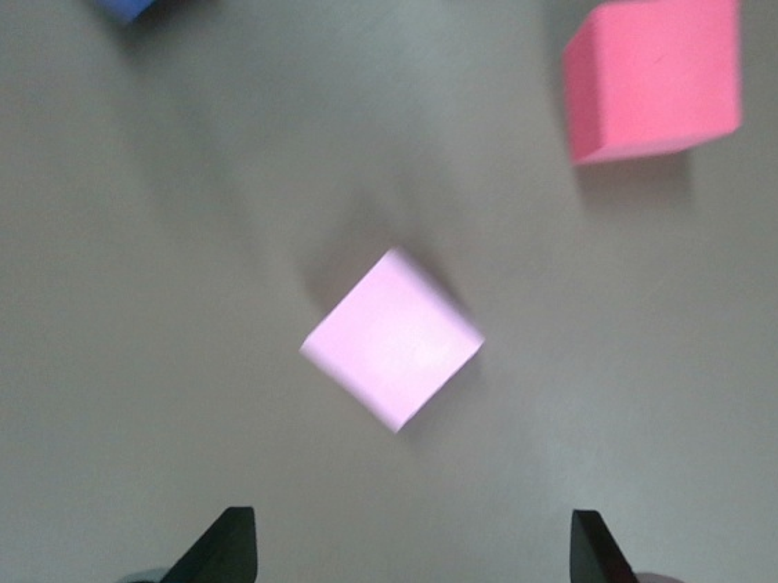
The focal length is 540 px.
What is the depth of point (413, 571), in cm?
34.5
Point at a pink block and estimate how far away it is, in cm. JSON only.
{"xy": [652, 65], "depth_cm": 23.2}
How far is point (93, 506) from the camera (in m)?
0.335
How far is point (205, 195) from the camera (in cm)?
30.0
